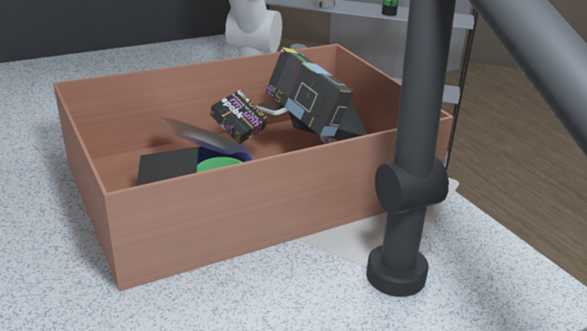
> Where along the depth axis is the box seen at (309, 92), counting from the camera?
~107.0 cm
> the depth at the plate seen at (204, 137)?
~108.1 cm
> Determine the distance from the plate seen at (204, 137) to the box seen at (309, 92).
~20.4 cm
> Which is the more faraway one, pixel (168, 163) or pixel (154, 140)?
Pixel (154, 140)
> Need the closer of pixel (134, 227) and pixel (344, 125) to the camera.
Pixel (134, 227)
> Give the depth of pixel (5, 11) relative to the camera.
~155.9 cm
